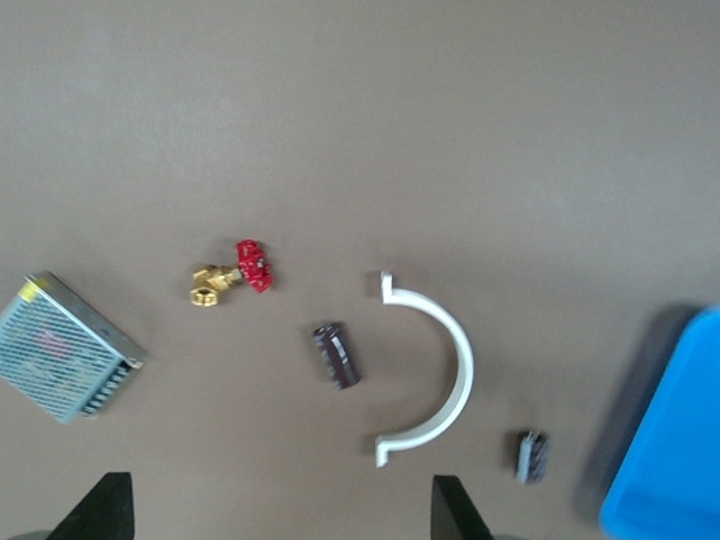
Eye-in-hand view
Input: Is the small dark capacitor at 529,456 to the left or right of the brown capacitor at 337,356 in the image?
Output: right
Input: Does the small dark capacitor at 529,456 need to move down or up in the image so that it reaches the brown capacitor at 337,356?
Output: up
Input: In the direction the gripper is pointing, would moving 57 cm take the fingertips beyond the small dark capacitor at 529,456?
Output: Yes
